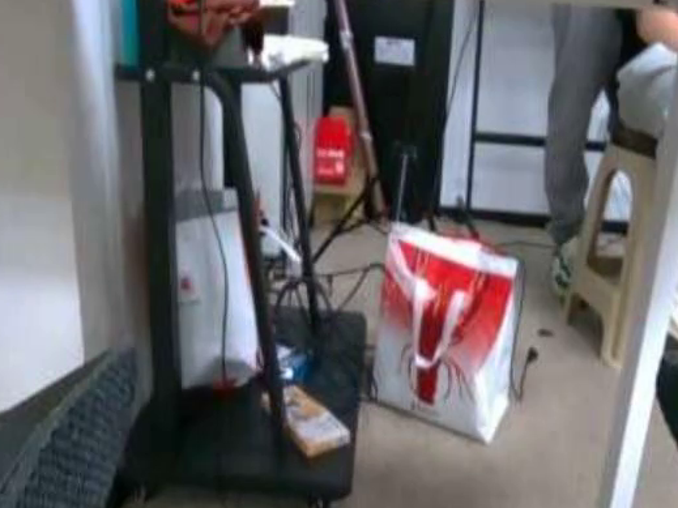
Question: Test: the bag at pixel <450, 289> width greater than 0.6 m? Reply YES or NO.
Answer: NO

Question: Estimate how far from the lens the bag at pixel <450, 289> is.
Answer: The bag at pixel <450, 289> sits about 133.5 cm away.

